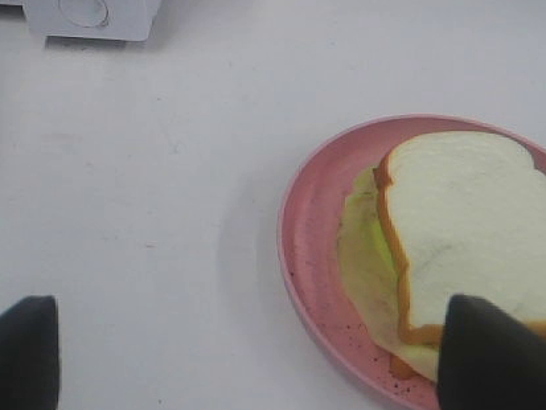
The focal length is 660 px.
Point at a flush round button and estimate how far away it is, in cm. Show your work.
Location: (83, 5)
Opposite edges: (60, 7), (106, 7)
Size in pixels = 106 - 60 = 46 px
Actual size ≈ 3.5 cm
Distance = focal length · actual size / size in pixels = 660 · 3.5 / 46 = 50.2 cm
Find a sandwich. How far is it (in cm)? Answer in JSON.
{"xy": [456, 213], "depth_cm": 37.1}
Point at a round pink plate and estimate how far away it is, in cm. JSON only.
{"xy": [310, 217], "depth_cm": 42.1}
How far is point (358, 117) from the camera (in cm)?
49.4
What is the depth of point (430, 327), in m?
0.334
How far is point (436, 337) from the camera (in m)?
0.338
